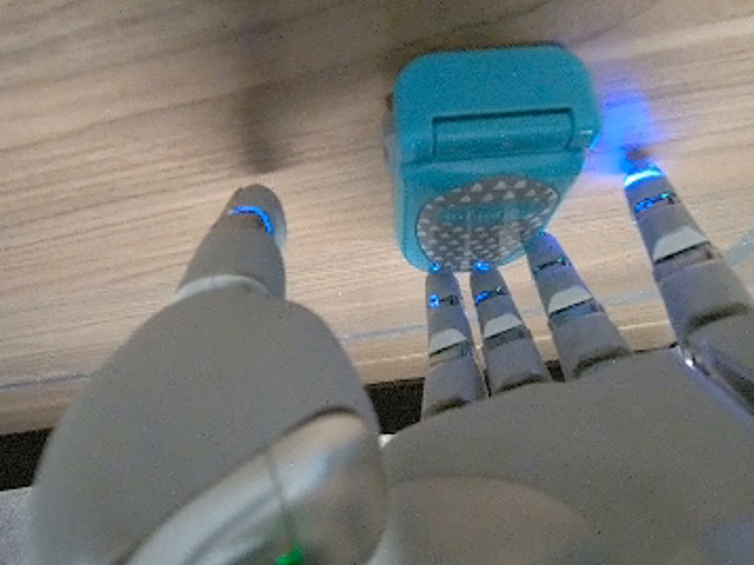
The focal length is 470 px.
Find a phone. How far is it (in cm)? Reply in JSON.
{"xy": [491, 140], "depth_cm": 11.4}
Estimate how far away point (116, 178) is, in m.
0.158
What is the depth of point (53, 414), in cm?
55.9
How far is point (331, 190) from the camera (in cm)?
17.7
